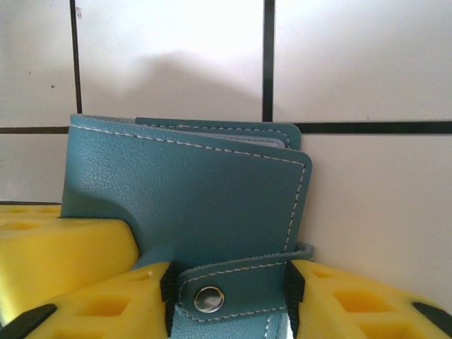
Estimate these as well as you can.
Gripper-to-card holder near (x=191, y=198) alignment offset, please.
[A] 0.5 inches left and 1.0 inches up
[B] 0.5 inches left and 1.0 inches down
[A] 0.5 inches left and 1.0 inches up
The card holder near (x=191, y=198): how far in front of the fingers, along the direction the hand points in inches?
0.3 inches.
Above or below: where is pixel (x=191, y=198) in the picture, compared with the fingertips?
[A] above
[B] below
[A] above
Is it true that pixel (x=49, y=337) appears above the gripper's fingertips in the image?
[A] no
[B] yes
[A] no
